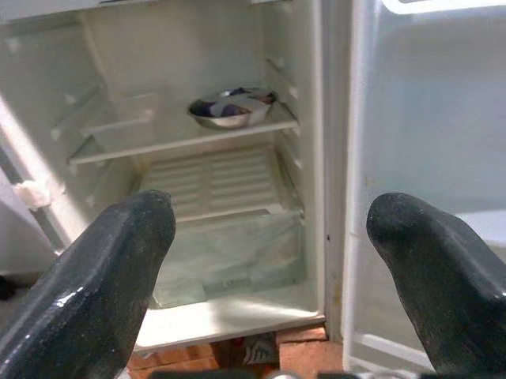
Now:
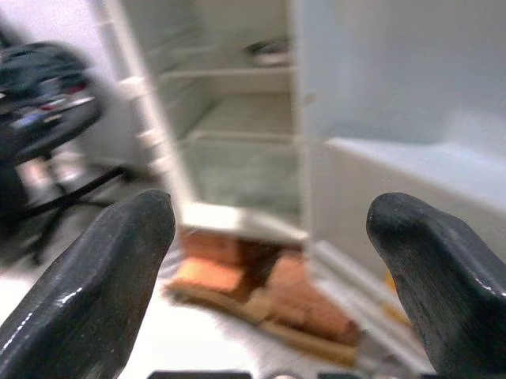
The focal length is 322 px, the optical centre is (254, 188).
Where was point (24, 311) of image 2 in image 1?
on the gripper
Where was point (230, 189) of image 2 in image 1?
[190, 282]
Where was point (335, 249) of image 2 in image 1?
[378, 336]
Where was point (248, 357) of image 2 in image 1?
out of view
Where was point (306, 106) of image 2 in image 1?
[358, 192]
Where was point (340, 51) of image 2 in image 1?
[393, 114]
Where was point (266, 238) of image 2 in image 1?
[255, 329]
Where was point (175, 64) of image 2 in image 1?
[83, 142]
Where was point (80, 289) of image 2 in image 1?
on the gripper
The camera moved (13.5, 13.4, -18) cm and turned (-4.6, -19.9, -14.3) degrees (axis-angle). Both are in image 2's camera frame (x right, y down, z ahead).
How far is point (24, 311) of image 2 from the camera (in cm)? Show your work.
Match in image 1: it moves with the camera, so can't triangulate
Estimated depth: about 5.5 cm
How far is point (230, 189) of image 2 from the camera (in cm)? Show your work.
Match in image 1: (190, 282)
Lens distortion: small
With the camera's turn undone = (190, 282) rotated by (4.6, 19.9, 14.3) degrees = (285, 249)
Disparity in y = 249 - 189 = 60 px
Pixels from centre = 249 - 188 = 61 px
Depth = (focal length * move down - pixels from centre * move ahead) / disparity = (322 * 13.4 - 61 * (-18)) / 60 = (4314.8 - (-1098)) / 60 = 5412.8 / 60 = 90.2 cm
